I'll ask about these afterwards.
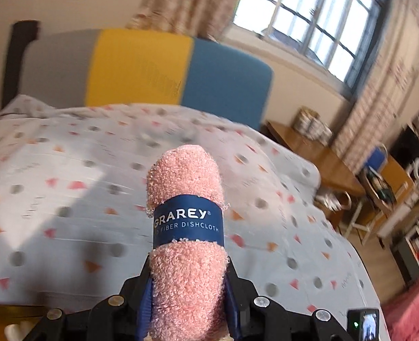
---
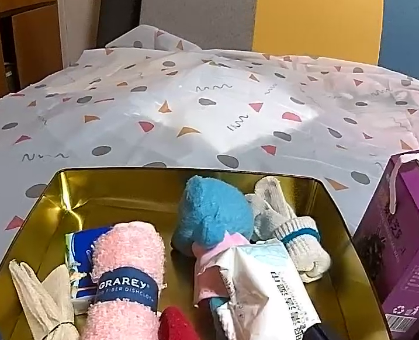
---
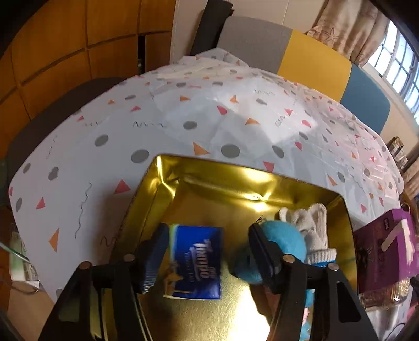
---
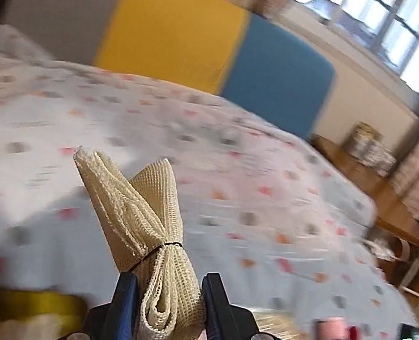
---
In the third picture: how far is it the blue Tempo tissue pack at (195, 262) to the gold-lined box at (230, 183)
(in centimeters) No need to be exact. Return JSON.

{"value_cm": 11}

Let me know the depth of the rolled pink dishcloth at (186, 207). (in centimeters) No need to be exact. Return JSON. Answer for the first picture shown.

{"value_cm": 12}

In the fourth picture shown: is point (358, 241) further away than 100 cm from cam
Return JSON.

{"value": false}

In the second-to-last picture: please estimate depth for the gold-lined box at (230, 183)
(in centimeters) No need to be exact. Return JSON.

{"value_cm": 21}

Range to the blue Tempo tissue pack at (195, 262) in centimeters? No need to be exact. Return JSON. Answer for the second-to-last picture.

{"value_cm": 13}

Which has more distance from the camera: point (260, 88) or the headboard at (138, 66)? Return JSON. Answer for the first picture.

{"value": "point (260, 88)"}

